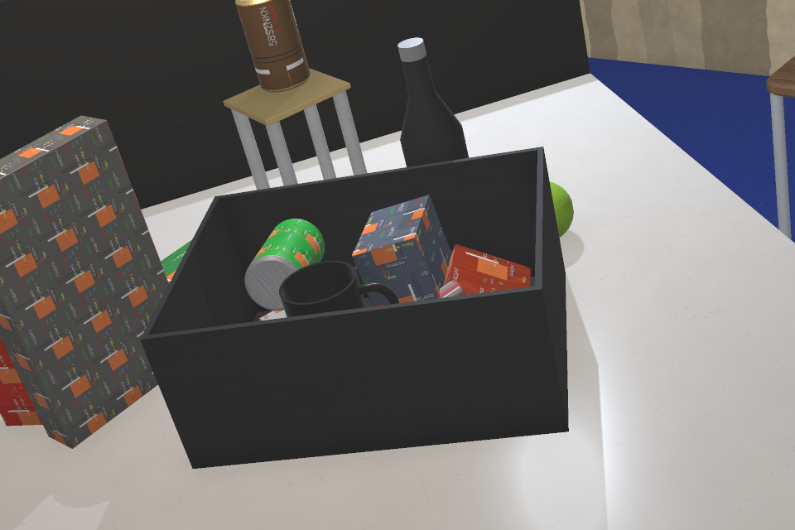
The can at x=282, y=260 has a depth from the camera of 1.2 m.
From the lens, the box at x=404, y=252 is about 1.2 m away.
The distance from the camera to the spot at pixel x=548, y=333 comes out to 1.1 m.
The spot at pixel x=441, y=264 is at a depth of 1.3 m.
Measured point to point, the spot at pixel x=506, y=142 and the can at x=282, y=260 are 0.6 m apart.
